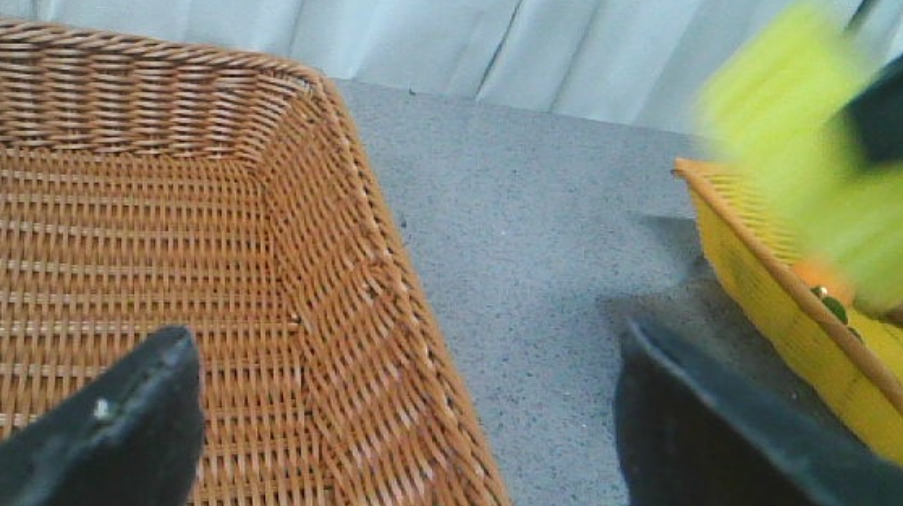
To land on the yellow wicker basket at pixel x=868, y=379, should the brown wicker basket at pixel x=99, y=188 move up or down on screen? Down
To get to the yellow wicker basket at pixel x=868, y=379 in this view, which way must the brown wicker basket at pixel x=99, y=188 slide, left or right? Right
